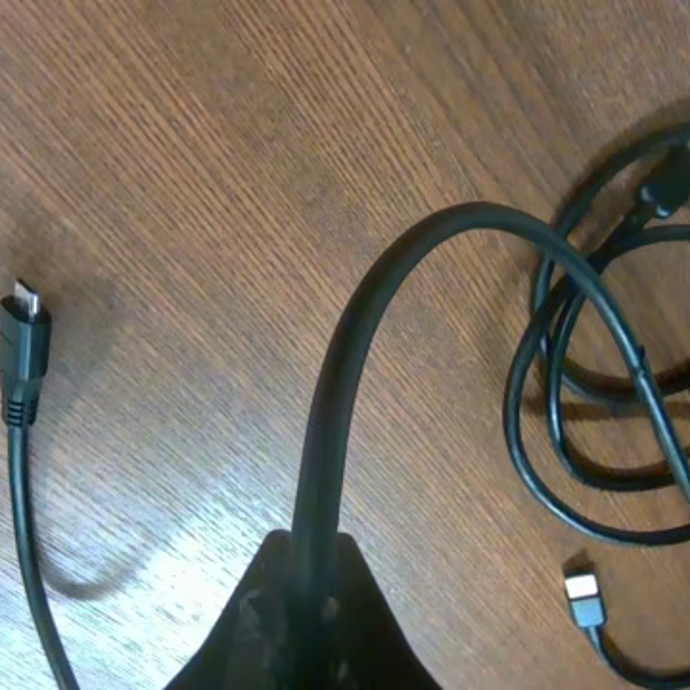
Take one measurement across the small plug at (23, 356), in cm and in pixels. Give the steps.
Real span ≈ 4.2 cm
Edge pixels: (20, 426), (27, 287)
Span in pixels = sqrt((27 - 20)^2 + (426 - 287)^2) = 139 px
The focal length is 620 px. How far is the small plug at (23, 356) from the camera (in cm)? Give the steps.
Depth = focal length * real span / span in pixels = 620 * 4.2 / 139 = 18.7 cm
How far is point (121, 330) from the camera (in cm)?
18.8
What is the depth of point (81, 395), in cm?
19.3
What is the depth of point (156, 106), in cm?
16.8
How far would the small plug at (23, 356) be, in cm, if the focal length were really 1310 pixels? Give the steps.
Depth = focal length * real span / span in pixels = 1310 * 4.2 / 139 = 39.6 cm
